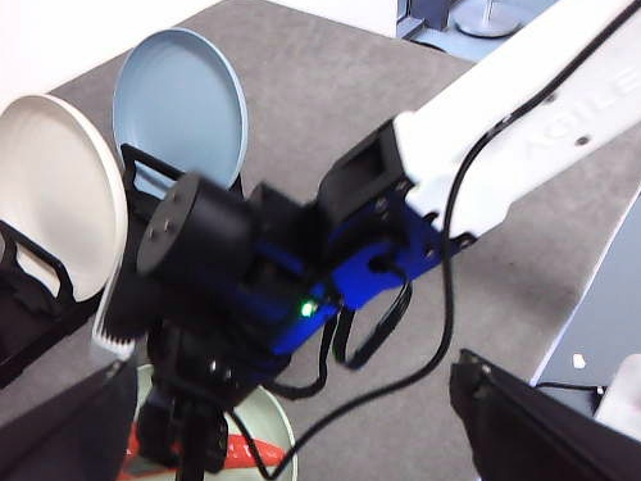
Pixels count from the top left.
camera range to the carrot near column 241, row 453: 454 millimeters
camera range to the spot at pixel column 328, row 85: 880 millimeters
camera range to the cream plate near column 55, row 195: 569 millimeters
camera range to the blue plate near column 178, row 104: 644 millimeters
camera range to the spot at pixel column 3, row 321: 554 millimeters
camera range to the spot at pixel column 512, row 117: 271 millimeters
